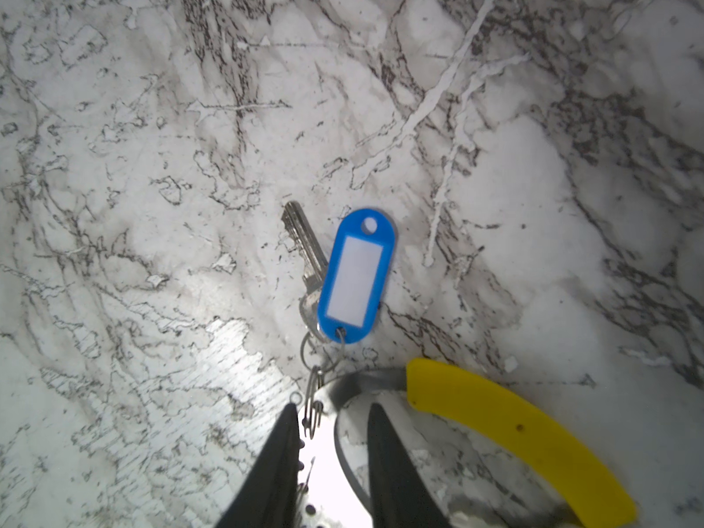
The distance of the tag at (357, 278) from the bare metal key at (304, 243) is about 25 mm.
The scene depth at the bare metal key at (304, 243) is 118 mm.
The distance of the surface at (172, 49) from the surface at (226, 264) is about 91 mm.
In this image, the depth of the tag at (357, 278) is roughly 114 mm.
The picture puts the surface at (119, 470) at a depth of 127 mm.
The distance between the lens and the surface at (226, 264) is 121 mm.
